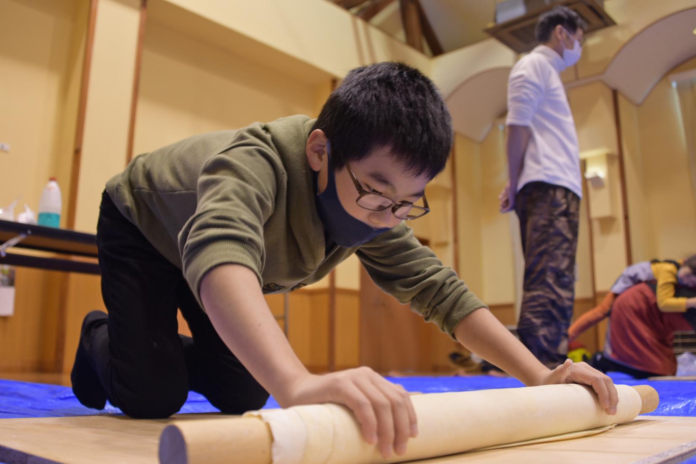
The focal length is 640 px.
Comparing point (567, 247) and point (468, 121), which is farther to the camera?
point (468, 121)

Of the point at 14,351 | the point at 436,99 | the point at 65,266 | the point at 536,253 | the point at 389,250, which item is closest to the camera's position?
the point at 436,99

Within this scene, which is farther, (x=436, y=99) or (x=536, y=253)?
(x=536, y=253)

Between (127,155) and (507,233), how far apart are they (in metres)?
3.75

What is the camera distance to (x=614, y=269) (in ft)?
17.1

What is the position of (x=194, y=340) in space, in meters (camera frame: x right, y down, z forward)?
(-0.36, 0.26, 1.53)

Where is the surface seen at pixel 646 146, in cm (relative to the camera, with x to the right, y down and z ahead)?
(268, -77, 567)

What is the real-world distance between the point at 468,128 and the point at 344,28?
1693 millimetres

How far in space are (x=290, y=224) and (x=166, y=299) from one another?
447 mm

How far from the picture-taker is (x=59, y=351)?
12.5 ft

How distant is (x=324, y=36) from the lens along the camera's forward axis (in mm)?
5456

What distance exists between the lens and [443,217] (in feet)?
20.4

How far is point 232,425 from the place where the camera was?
21.8 inches

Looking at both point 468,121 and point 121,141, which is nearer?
point 121,141

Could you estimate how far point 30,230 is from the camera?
2615 millimetres

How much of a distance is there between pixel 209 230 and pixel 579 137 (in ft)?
17.1

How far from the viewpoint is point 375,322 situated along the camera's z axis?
5785 millimetres

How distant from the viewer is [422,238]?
6.14 metres

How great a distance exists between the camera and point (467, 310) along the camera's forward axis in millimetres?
1100

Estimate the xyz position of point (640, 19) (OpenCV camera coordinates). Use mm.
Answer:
(2313, -1680, 5001)

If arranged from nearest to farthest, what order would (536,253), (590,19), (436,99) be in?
(436,99) < (536,253) < (590,19)

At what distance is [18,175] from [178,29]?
1.63 metres

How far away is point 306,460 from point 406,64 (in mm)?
644
